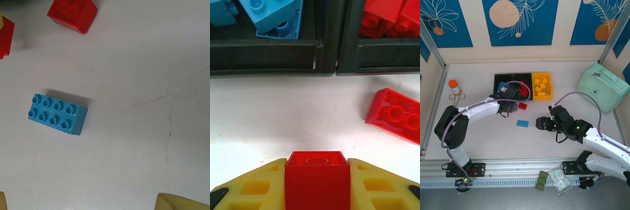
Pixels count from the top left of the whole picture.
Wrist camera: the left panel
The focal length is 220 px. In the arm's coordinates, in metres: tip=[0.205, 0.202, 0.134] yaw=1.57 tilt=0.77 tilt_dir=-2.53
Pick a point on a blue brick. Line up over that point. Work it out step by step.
Blue brick: at (57, 113)
Spot straight below the gripper: (144, 178)
Offset right in the picture ≈ -0.085 m
Offset up in the picture ≈ 0.066 m
Picture right, in the arm's axes = (cos(yaw), sin(yaw)) = (cos(1.57), sin(1.57)) = (0.001, 1.000)
Picture up, in the arm's axes = (-sin(yaw), cos(yaw)) = (-1.000, 0.001)
Move = offset right * picture right + offset up * picture up = -0.085 * (0.001, 1.000) + 0.066 * (-1.000, 0.001) = (-0.066, -0.085) m
Target = tip + move = (0.205, 0.202) + (-0.066, -0.085) = (0.139, 0.117) m
Length of the move = sqrt((-0.066)^2 + (-0.085)^2) = 0.108 m
Lined up to begin with (within 0.02 m)? 0.108 >= 0.02, so no
